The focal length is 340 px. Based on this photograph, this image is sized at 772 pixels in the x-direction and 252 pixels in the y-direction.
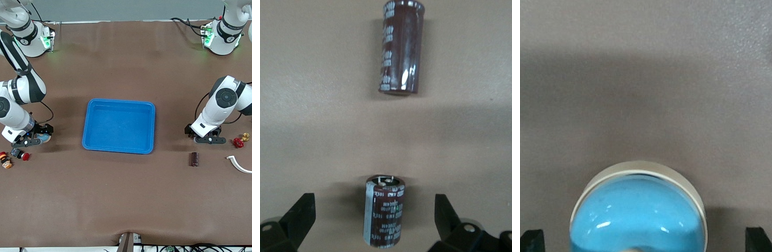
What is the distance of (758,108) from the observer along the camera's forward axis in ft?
0.508

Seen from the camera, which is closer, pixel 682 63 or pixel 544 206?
pixel 682 63

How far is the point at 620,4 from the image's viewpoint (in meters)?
0.151

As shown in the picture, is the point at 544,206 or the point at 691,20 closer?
the point at 691,20

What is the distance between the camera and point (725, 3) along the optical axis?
14.7 centimetres

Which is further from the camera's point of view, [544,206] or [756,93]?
[544,206]

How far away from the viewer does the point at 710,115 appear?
0.517 ft

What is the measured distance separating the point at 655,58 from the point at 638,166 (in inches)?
1.97

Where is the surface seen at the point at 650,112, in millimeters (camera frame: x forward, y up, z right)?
(160, 6, 3)

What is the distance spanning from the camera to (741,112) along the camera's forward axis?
6.14 inches

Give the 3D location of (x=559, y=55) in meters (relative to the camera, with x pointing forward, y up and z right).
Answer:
(0.158, 0.033, -0.040)

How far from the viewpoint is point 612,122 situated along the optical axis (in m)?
0.162

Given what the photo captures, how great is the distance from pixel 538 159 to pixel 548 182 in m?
0.012

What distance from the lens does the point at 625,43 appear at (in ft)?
0.505

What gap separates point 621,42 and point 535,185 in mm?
81

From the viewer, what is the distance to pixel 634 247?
0.134 m

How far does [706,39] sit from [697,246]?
89 mm

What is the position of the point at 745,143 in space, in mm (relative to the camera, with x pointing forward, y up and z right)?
(159, -8, 47)

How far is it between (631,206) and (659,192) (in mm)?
13

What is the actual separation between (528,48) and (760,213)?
135mm

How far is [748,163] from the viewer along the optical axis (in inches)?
6.33
